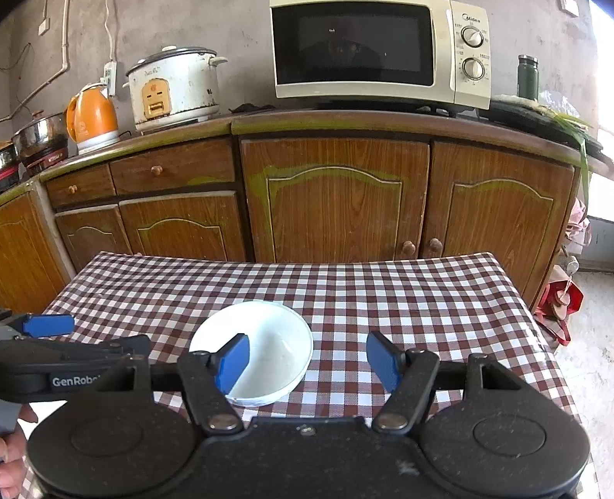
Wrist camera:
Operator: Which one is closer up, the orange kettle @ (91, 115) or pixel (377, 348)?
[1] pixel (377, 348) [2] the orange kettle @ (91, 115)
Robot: [1]
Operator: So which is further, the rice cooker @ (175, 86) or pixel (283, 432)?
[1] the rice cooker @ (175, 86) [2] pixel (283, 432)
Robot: [1]
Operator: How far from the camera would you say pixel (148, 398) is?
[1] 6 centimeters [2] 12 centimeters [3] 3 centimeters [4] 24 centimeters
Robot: [1]
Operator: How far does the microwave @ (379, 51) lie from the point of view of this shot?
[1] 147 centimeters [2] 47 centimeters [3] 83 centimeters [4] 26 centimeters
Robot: [2]
